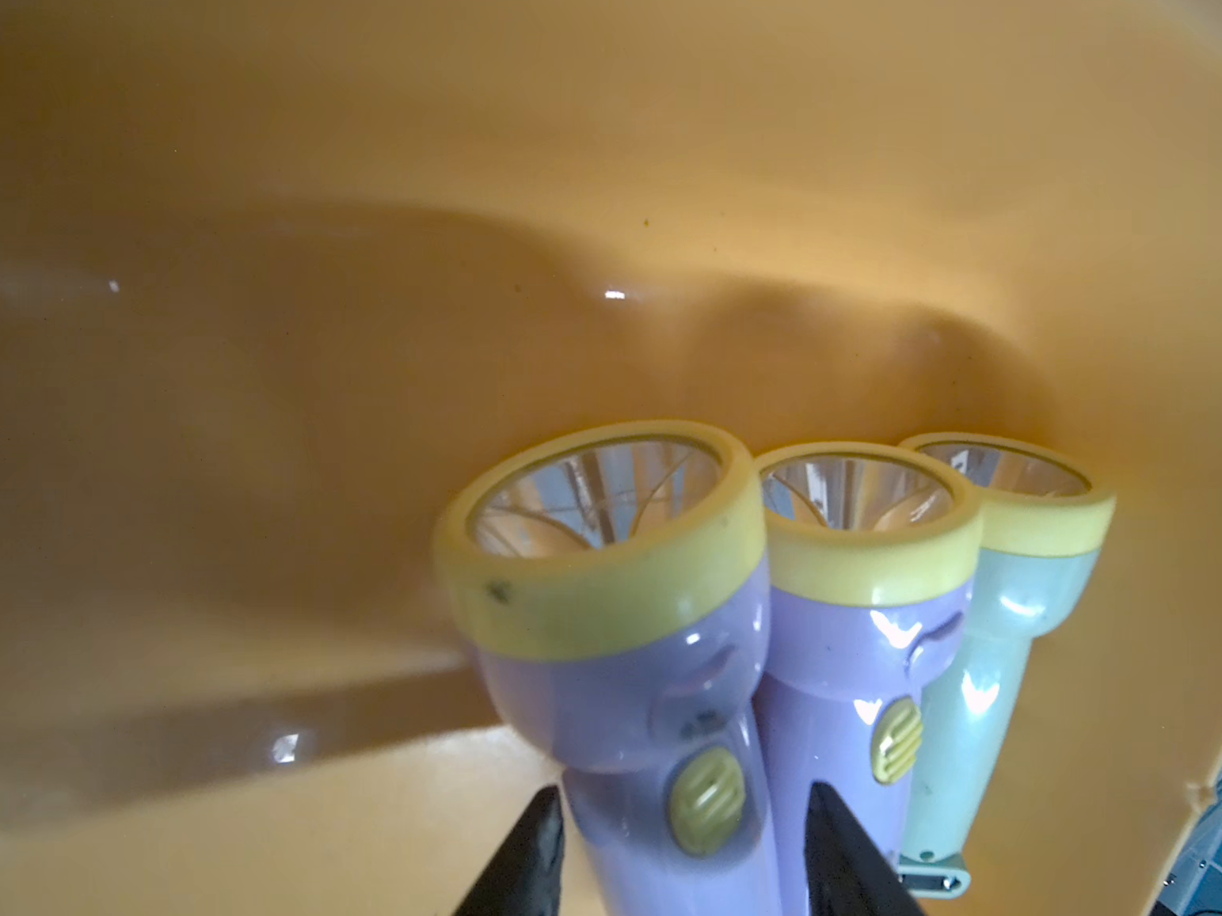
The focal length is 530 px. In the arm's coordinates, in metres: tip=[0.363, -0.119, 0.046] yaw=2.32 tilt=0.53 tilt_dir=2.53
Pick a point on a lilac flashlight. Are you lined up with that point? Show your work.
Lilac flashlight: pixel (603, 570)
Where the gripper would land: (684, 791)
Offset right in the image ≈ -0.017 m
Offset up in the image ≈ 0.052 m
Image right, in the arm's axes = (cos(yaw), sin(yaw)) = (cos(2.32), sin(2.32)) = (-0.681, 0.732)
Image up, in the arm's axes = (-sin(yaw), cos(yaw)) = (-0.732, -0.681)
Move = offset right · image right + offset up · image up = -0.017 · (-0.681, 0.732) + 0.052 · (-0.732, -0.681) = (-0.026, -0.048) m
Goal = tip + move = (0.363, -0.119) + (-0.026, -0.048) = (0.337, -0.167) m
Length of the move = √((-0.026)² + (-0.048)²) = 0.055 m
Lined up (within 0.02 m)? 0.055 ≥ 0.02, so no
